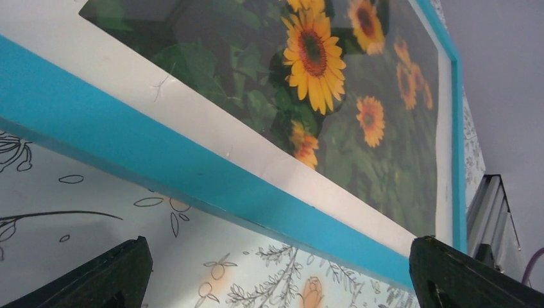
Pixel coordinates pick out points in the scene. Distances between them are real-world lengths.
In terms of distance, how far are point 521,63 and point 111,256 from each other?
0.59m

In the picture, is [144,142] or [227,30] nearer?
[144,142]

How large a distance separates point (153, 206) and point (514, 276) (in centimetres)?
59.6

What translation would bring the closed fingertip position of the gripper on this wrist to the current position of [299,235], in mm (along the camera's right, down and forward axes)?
(11, 7, 45)

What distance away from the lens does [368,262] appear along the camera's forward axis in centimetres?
18.0

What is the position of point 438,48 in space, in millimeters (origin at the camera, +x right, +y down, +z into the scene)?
(216, -137, 360)

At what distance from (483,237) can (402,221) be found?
27.0cm

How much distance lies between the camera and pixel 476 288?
63 mm

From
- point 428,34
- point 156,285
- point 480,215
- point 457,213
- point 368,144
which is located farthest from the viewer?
point 480,215

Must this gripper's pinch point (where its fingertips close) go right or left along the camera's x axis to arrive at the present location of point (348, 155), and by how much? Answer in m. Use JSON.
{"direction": "right", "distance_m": 0.049}

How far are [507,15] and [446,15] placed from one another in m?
0.08

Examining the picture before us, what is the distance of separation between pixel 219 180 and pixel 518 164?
59.5 cm

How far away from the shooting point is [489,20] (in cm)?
44.4

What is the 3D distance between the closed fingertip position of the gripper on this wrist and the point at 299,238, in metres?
0.05

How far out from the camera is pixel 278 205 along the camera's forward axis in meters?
0.13

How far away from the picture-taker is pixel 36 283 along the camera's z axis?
0.09 meters

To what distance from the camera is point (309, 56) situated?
0.18 m

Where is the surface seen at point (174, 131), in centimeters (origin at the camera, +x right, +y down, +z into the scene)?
(-3.7, -0.8, 10.5)

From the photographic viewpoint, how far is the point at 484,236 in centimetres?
39.6

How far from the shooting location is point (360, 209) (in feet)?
0.61

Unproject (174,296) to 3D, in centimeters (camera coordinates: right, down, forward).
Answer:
(-4.0, 5.8, 11.1)

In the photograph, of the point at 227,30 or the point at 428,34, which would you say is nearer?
the point at 227,30

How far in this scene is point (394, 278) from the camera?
20.6cm

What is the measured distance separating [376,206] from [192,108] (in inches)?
5.91

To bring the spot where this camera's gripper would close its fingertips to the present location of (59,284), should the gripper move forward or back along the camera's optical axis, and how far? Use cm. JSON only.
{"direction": "back", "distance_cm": 3.3}

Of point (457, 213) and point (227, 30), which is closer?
point (227, 30)

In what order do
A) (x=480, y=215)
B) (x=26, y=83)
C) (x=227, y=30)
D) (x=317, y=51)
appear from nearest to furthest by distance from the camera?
(x=26, y=83) → (x=227, y=30) → (x=317, y=51) → (x=480, y=215)
